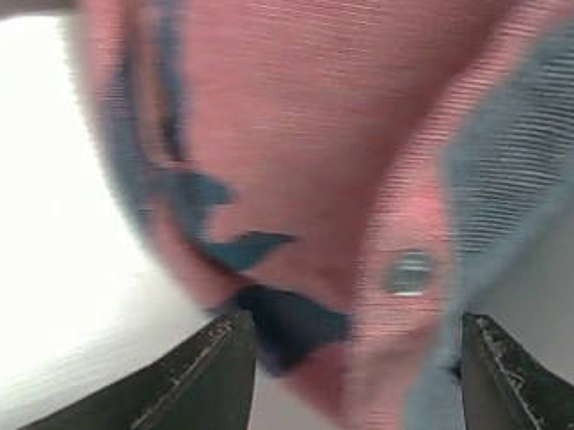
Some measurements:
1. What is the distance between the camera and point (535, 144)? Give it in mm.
149 millimeters
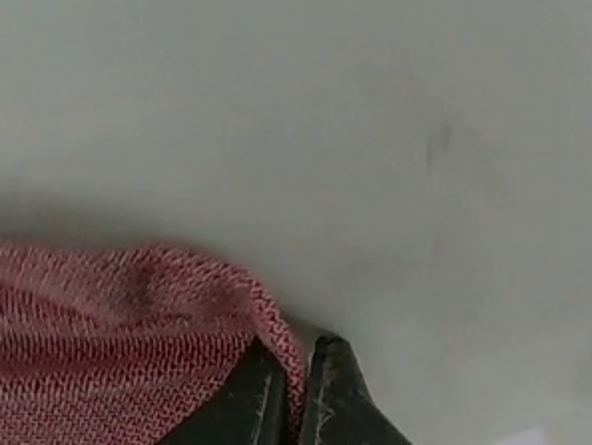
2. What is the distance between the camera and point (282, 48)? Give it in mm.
130 millimeters
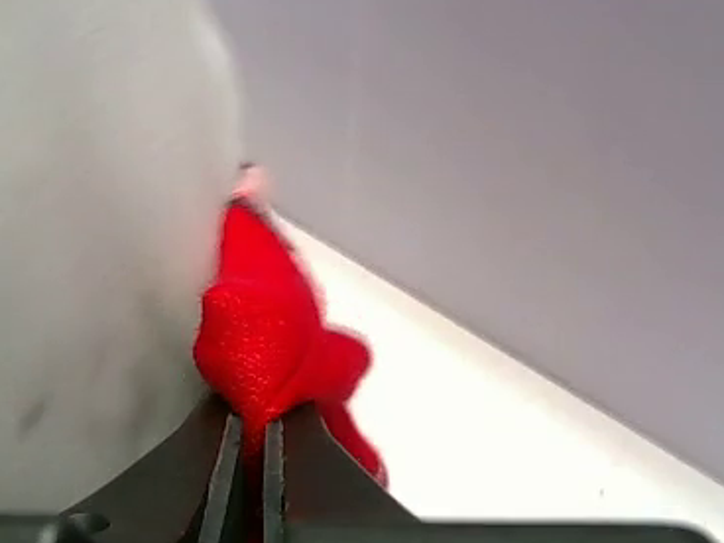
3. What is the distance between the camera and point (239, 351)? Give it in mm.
120 millimeters
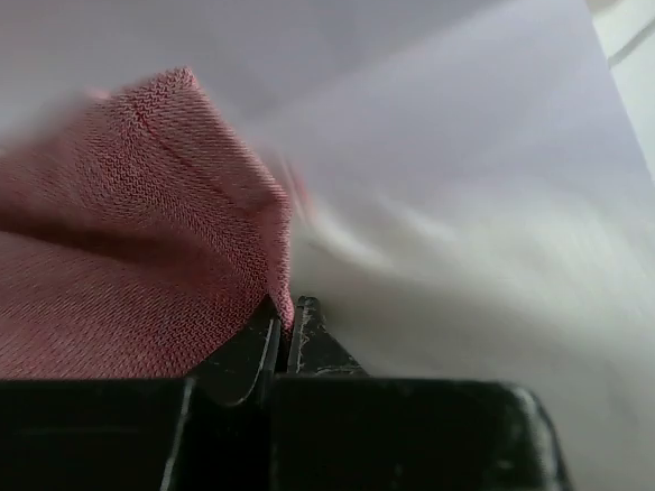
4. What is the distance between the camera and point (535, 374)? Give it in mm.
623 millimeters
